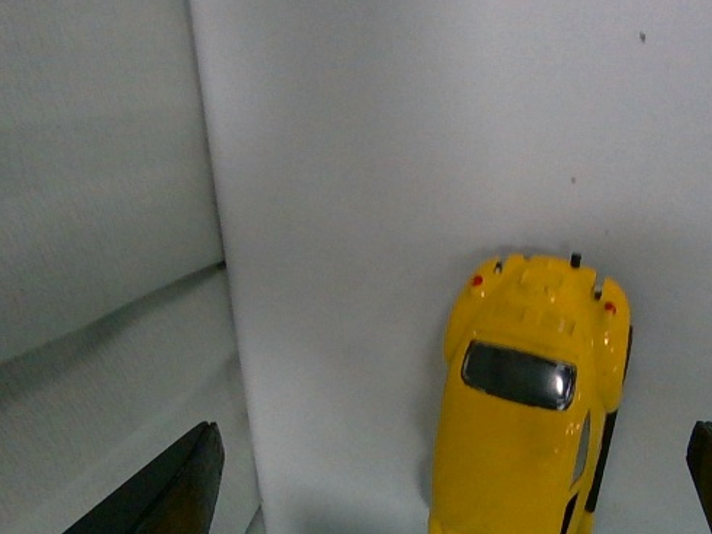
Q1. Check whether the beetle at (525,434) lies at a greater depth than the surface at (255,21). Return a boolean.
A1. false

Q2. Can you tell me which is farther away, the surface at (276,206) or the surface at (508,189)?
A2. surface at (276,206)

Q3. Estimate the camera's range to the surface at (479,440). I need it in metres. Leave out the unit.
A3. 0.132

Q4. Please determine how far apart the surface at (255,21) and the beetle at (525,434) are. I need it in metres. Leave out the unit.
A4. 0.133

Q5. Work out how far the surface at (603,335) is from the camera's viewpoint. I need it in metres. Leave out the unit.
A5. 0.128

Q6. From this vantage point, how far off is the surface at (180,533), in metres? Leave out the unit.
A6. 0.083

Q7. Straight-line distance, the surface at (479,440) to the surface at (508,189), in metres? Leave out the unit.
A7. 0.064

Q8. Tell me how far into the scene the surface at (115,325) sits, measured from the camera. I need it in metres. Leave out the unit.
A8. 0.159

